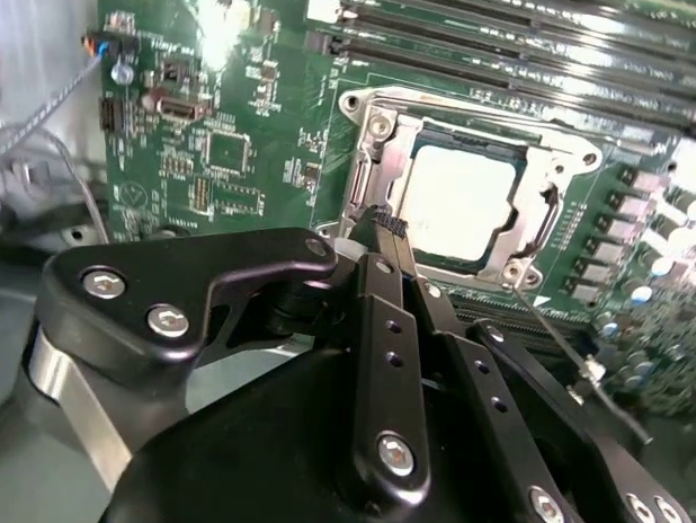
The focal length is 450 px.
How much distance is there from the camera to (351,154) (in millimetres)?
178

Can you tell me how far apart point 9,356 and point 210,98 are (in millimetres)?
136

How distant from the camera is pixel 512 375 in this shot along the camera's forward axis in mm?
110

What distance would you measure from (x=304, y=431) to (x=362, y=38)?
133 millimetres

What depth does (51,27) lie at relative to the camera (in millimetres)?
175

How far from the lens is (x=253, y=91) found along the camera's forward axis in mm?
168

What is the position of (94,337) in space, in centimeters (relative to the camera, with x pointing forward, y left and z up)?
(6.6, 3.8, -1.1)

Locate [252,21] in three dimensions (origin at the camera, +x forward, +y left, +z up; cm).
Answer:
(15.7, 3.4, 8.5)

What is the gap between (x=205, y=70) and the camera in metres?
0.166

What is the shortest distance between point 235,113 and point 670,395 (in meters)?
0.250

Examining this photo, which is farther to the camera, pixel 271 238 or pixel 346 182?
pixel 346 182

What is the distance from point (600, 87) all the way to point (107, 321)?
0.171 meters

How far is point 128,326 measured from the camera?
0.067 m

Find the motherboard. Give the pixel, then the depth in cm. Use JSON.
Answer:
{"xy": [213, 162], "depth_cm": 18.3}

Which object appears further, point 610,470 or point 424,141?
point 424,141

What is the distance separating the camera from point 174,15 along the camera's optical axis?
0.157 m

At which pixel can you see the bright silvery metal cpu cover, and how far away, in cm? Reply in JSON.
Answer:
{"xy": [392, 151], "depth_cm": 16.9}

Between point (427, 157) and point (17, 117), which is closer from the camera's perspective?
point (427, 157)

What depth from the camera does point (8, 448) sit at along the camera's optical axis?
0.152 meters
